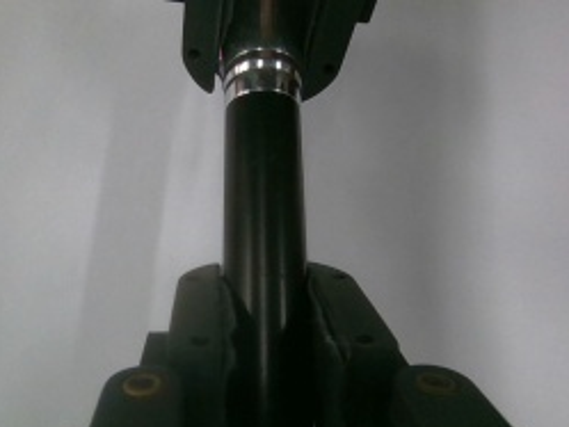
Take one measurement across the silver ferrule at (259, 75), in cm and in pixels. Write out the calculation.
Physical size ~ 1.4 cm
Edge pixels: (224, 77), (297, 74)
Apparent size = sqrt((297 - 224)**2 + (77 - 74)**2) = 73 px
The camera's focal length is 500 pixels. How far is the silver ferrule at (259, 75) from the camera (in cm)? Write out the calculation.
Distance = focal length * physical size / apparent size = 500 * 1.4 / 73 = 9.6 cm
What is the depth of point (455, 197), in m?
0.167
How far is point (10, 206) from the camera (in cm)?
15.3
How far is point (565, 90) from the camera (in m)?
0.181
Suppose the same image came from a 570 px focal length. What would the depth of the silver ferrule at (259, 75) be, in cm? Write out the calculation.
Distance = focal length * physical size / apparent size = 570 * 1.4 / 73 = 10.9 cm
